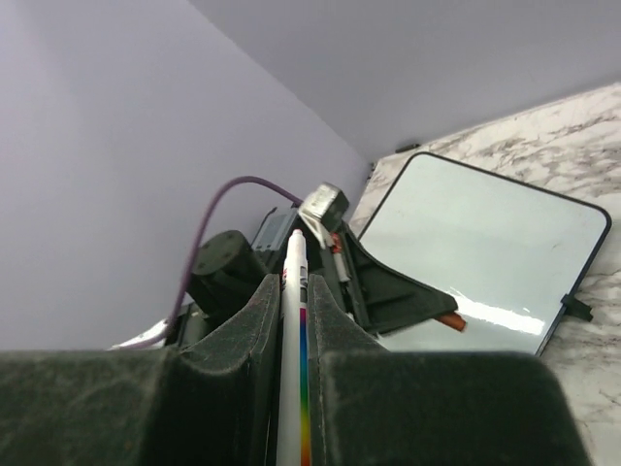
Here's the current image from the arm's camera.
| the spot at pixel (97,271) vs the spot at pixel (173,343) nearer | The spot at pixel (173,343) |
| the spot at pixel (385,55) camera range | 79 cm |
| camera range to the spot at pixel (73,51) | 74 cm |
